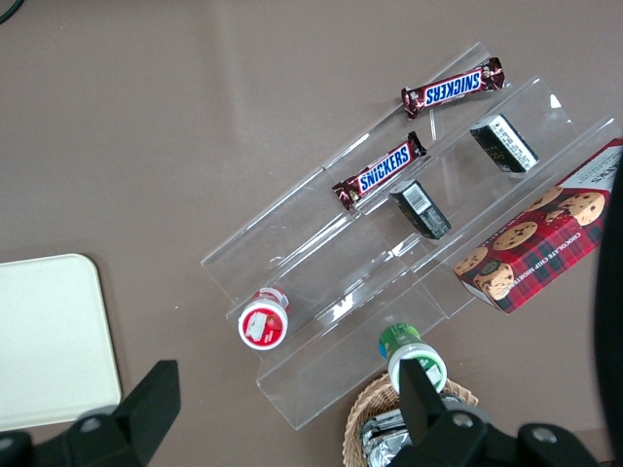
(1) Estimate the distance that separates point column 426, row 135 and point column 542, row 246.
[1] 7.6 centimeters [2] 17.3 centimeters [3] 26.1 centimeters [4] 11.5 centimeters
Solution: [3]
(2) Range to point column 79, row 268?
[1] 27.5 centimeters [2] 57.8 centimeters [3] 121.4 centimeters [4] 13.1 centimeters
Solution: [2]
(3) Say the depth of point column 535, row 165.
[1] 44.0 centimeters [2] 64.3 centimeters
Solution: [1]
